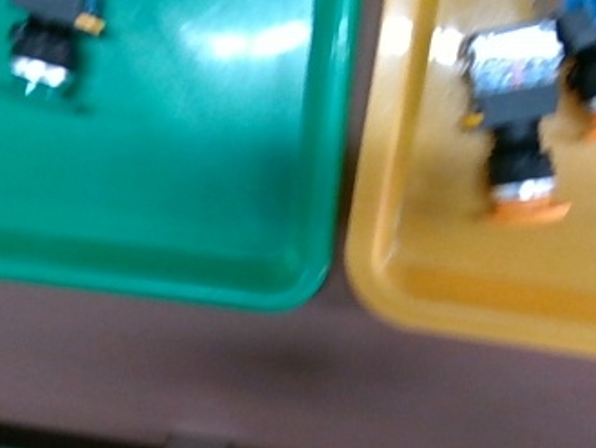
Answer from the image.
**Question:** How far off is point (259, 427) from whoever took this picture? Roughly is fine. Tell me briefly.
**Answer:** The depth is 37cm.

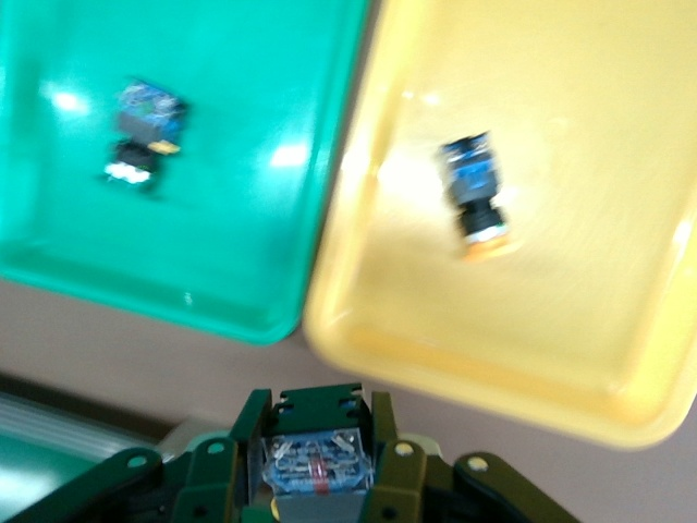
**Question:** How far off is point (135, 44) from whoever took this picture? Roughly is fine. Tell me briefly.
**Answer:** The depth is 31cm.

